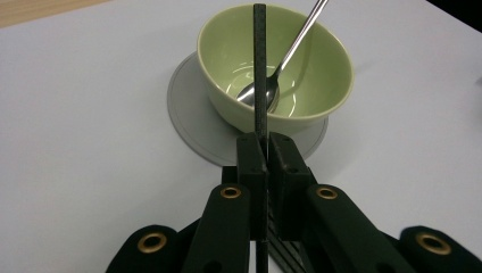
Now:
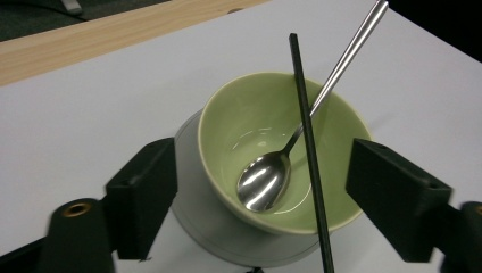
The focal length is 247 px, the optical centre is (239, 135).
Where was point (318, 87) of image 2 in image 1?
[304, 17]
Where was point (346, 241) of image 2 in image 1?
[328, 158]
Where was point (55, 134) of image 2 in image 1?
[66, 66]
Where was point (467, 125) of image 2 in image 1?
[442, 73]
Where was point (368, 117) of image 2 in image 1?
[352, 63]
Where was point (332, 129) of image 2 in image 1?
[316, 58]
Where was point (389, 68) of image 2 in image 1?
[373, 24]
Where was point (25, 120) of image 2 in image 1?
[37, 53]
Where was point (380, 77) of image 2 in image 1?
[364, 31]
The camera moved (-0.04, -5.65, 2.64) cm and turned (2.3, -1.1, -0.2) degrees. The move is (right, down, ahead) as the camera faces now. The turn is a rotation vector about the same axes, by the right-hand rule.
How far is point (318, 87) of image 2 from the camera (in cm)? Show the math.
Same point in image 1: (304, 17)
Lens distortion: small
Corrected for the turn = (304, 17) rotated by (-2.3, 1.1, 0.2) degrees = (308, 29)
Shift in y = 29 − 87 = -58 px
Pixels from centre = 29 − 135 = -106 px
Depth = (focal length × move down − pixels from centre × move ahead) / shift = (247 × (-5.65) − (-106) × 2.64) / (-58) = (-1395.55 − (-279.84)) / (-58) = -1115.71 / (-58) = 19.2 cm
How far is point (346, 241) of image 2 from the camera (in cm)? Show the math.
Same point in image 1: (328, 158)
Lens distortion: small
Corrected for the turn = (328, 158) rotated by (-2.3, 1.1, 0.2) degrees = (334, 169)
Shift in y = 169 − 241 = -72 px
Pixels from centre = 169 − 135 = 34 px
Depth = (focal length × move down − pixels from centre × move ahead) / shift = (247 × (-5.65) − 34 × 2.64) / (-72) = (-1395.55 − 89.76) / (-72) = -1485.31 / (-72) = 20.6 cm
